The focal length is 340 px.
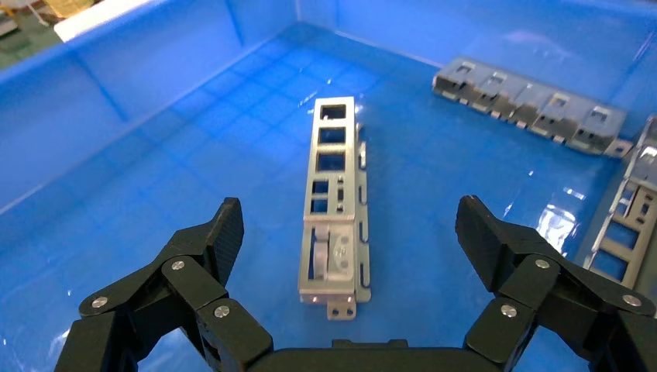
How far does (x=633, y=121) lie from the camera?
195 millimetres

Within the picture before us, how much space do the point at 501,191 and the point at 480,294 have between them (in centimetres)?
6.1

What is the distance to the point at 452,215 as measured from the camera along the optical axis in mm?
180

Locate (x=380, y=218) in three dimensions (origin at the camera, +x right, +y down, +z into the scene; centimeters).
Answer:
(2.8, 1.6, 18.4)

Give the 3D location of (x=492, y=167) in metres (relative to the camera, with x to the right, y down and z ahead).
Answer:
(0.094, -0.013, 0.194)

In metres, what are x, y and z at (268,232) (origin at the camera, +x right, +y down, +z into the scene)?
(-0.034, 0.024, 0.187)

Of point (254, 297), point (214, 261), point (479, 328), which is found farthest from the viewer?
point (254, 297)

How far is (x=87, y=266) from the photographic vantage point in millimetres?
187

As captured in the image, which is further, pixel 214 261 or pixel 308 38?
pixel 308 38

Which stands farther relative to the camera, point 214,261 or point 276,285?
point 276,285

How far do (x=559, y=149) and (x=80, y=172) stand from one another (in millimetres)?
308

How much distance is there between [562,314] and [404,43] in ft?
0.712

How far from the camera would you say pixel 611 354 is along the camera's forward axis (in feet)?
0.281

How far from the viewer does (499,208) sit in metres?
0.179

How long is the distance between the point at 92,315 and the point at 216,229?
50 millimetres

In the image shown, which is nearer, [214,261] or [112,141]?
[214,261]

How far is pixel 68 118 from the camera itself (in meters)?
0.222

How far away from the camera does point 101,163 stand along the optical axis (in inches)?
9.12

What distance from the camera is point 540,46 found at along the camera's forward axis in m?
0.203

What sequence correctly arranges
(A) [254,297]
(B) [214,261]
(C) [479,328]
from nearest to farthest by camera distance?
(C) [479,328] < (B) [214,261] < (A) [254,297]

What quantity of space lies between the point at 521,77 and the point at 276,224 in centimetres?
18.2

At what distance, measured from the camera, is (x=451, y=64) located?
0.760 feet

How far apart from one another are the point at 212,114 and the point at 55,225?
0.398 feet
